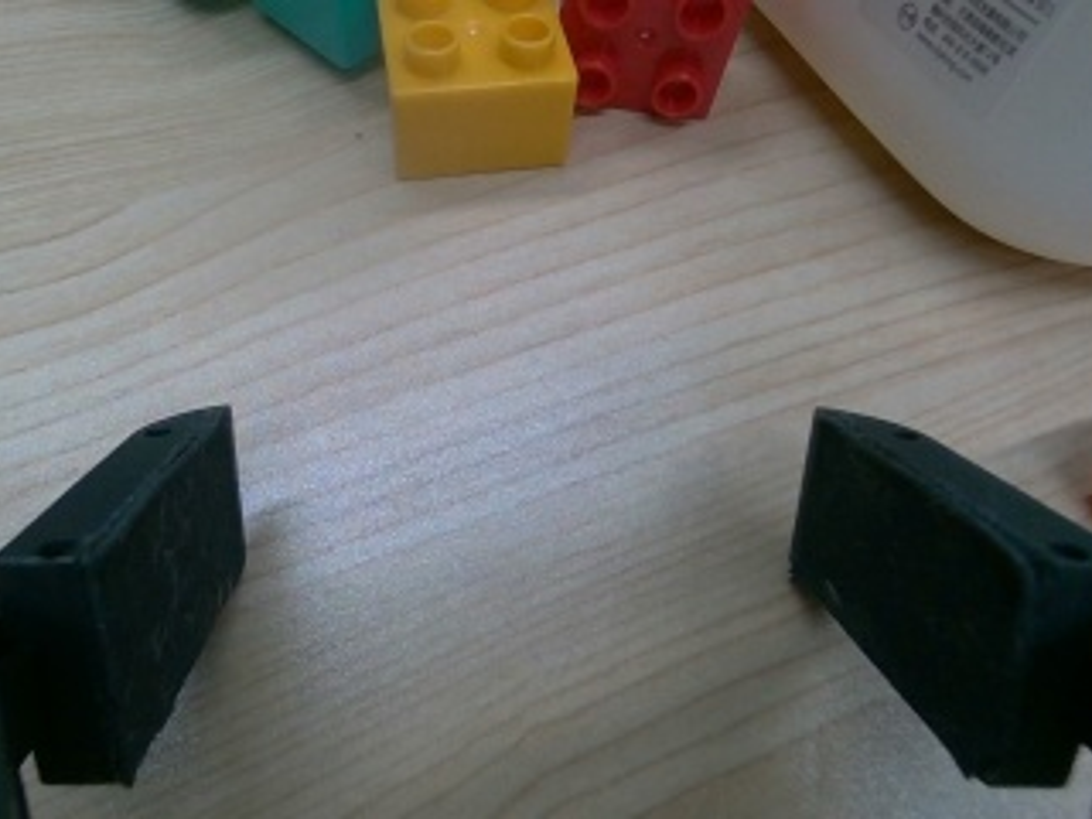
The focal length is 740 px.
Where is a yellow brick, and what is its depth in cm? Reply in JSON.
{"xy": [476, 52], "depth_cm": 12.5}
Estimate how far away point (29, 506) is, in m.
0.106
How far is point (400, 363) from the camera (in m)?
0.118
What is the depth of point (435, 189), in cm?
13.6
